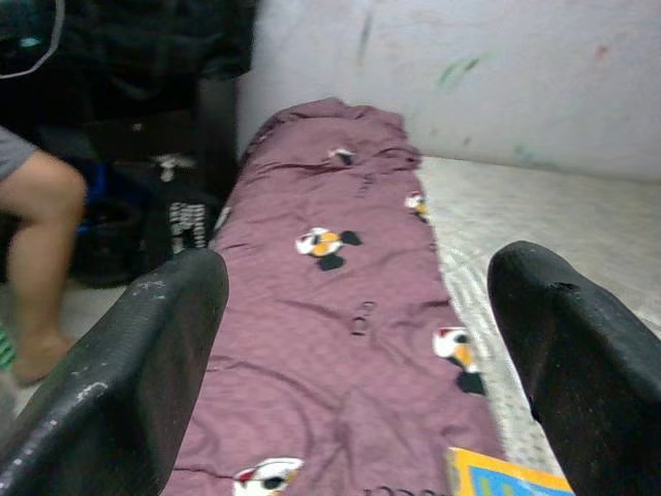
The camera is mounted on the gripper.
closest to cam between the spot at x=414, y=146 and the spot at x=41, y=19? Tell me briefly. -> The spot at x=41, y=19 is closer to the camera.
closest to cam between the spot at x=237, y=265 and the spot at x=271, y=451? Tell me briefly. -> The spot at x=271, y=451 is closer to the camera.
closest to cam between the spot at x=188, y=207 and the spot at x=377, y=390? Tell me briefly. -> The spot at x=377, y=390 is closer to the camera.
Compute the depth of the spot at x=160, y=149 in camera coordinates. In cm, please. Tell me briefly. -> Roughly 107.9 cm from the viewpoint.
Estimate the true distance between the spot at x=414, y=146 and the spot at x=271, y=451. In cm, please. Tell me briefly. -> Best guess: 116.3 cm.
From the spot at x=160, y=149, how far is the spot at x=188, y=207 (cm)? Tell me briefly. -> I get 16.2 cm.
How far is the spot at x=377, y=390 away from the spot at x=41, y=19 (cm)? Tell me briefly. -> My estimate is 107.4 cm.
